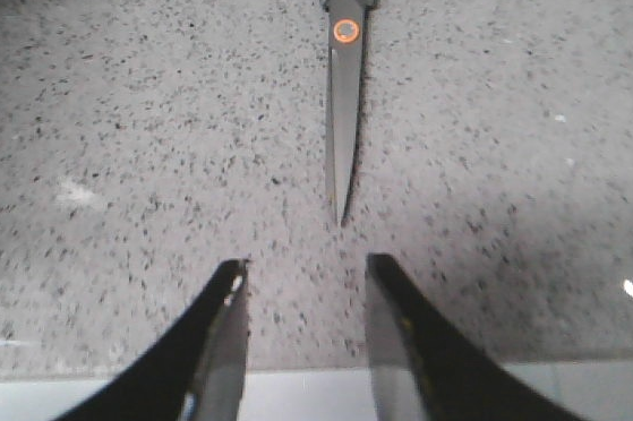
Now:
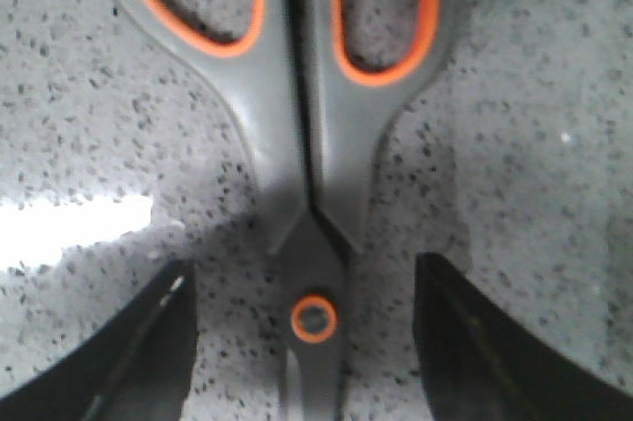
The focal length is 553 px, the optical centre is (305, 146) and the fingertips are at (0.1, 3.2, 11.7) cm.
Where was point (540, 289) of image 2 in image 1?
[482, 34]
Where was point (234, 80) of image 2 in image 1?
out of view
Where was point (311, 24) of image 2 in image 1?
out of view
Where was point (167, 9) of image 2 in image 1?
out of view
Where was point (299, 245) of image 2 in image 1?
out of view
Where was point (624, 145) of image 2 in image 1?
out of view
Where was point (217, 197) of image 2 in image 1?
out of view
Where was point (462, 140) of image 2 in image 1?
out of view
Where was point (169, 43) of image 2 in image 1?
out of view
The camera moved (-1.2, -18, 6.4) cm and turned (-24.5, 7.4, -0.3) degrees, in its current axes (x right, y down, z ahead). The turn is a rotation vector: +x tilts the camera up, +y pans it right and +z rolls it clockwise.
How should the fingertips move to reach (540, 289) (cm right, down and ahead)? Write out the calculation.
Match in image 1: (482, 34)
Lens distortion: small
Corrected for the turn = (482, 34) rotated by (24.5, -7.4, 0.3) degrees = (434, -244)
Disparity in y = -244 − 289 = -533 px
Pixels from centre = -244 − 146 = -390 px
Depth = (focal length × move down − pixels from centre × move ahead) / disparity = (553 × (-18) − (-390) × 6.4) / (-533) = (-9954 − (-2496)) / (-533) = -7458 / (-533) = 14.0 cm
Right of the camera = (x − centre x) × depth / focal length = (540 − 305) × 14.0 / 553 = 5.9 cm
Down from the camera = (y − centre y) × depth / focal length = (289 − 146) × 14.0 / 553 = 3.6 cm
Offset = (right, down, depth) − fingertips = (5.9, 3.6, 14.0) − (0.1, 3.2, 11.7) = (5.8, 0.4, 2.3) cm
If I closed now, would that point be between the fingertips? no
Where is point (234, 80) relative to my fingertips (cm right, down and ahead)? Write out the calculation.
Match in image 1: out of view, so can't triangulate
Depth ≈ 12.0 cm
Right of the camera = (x − centre x) × depth / focal length = (234 − 305) × 12.0 / 553 = -1.5 cm
Down from the camera = (y − centre y) × depth / focal length = (80 − 146) × 12.0 / 553 = -1.4 cm
Offset = (right, down, depth) − fingertips = (-1.5, -1.4, 12.0) − (0.1, 3.2, 11.7) = (-1.6, -4.6, 0.3) cm
If I closed now, would that point be between the fingertips? no
